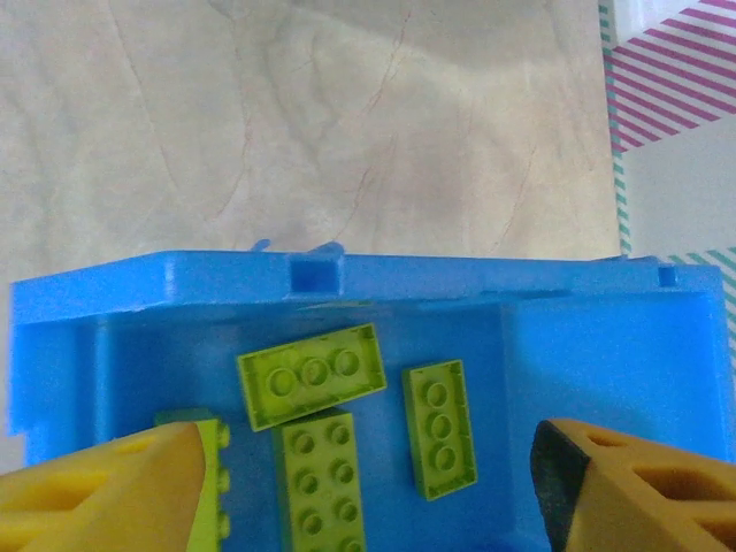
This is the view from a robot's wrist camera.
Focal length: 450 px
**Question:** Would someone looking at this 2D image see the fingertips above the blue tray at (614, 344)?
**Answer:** No.

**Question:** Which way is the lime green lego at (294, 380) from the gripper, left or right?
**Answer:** Left.

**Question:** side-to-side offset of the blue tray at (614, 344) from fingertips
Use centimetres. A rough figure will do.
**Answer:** Right: 11cm.

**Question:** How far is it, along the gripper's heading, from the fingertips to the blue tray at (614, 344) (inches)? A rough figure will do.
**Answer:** Approx. 4in.

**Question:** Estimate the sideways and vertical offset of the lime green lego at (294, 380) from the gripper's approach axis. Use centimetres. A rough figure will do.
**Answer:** Left: 3cm; down: 5cm.

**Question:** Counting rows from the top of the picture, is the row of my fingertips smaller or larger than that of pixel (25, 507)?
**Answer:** Smaller.

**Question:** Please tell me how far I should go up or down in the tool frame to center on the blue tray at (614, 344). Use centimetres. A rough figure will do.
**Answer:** Down: 4cm.

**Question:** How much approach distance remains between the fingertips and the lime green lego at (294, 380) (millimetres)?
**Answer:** Approx. 86mm.

